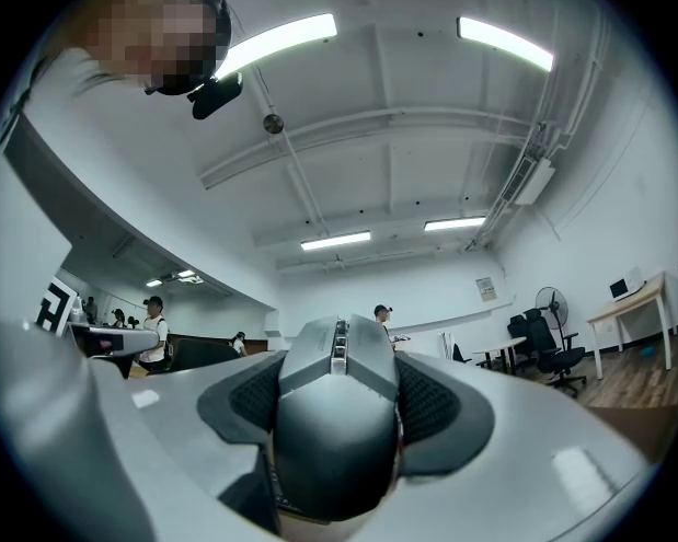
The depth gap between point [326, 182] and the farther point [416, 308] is 3.4ft.
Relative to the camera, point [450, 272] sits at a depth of 12.2ft.
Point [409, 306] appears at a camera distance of 11.9ft.
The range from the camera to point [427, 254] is 13.2ft.
